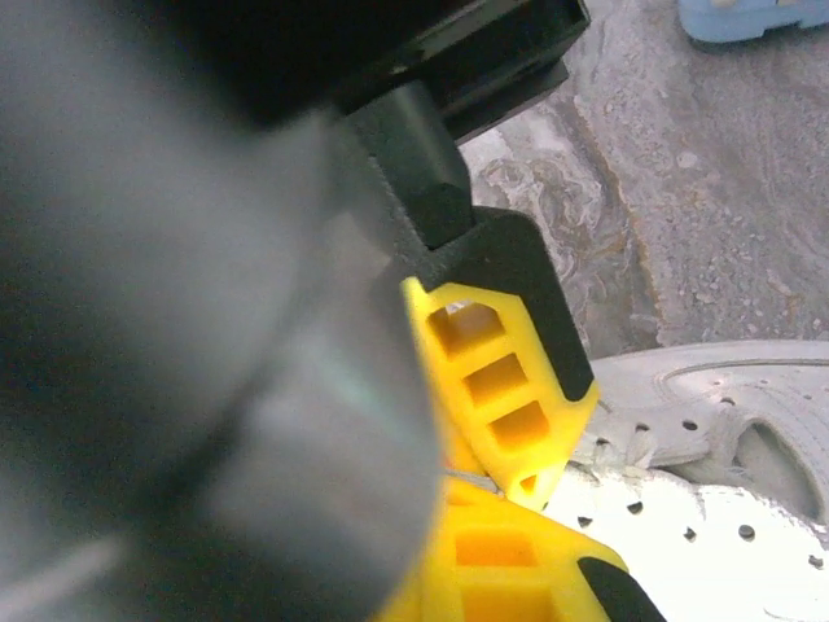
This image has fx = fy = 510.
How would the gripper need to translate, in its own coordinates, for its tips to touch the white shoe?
Right by 7.4 centimetres, down by 3.1 centimetres and forward by 1.8 centimetres.
